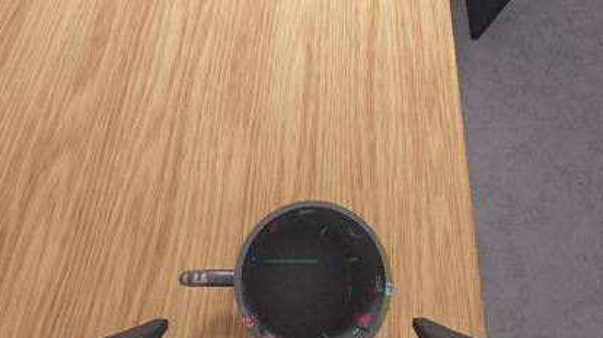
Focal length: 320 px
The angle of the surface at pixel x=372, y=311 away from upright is 1°.
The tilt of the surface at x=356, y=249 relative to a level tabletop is 90°.
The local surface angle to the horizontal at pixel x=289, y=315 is 0°.
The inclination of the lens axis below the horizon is 68°.
